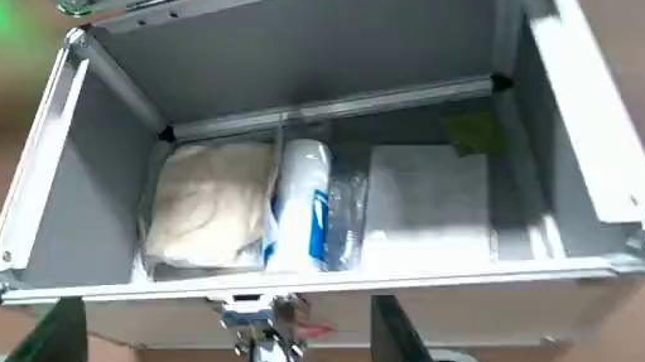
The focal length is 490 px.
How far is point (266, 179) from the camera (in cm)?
30.6
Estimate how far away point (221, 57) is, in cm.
29.7
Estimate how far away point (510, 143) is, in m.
0.282
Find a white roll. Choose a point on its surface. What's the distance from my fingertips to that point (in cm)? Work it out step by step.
Where the fingertips would meet: pixel (232, 301), depth ≈ 15.6 cm
White roll: pixel (295, 245), depth ≈ 26.4 cm
Ahead = object depth - fingertip depth = 26.4 - 15.6 = 10.8 cm
Right of the fingertips ≈ 2.8 cm
Down from the fingertips ≈ 0.7 cm
Total distance = √(ahead² + right² + down²) = √(10.8² + 2.8² + 0.7²) = 11.2 cm
